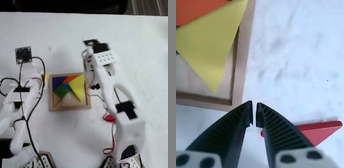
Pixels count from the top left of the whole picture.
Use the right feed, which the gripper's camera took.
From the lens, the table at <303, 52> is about 15.3 centimeters away.
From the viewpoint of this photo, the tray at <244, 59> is 15.5 centimeters away.
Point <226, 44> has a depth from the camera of 14.7 centimeters.
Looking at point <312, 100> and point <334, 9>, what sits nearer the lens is point <334, 9>.
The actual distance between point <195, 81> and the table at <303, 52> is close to 11.5 centimeters.
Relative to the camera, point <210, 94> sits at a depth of 18.1 centimeters.
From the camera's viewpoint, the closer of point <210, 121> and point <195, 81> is point <195, 81>.
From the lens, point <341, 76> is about 16.7 centimeters away.
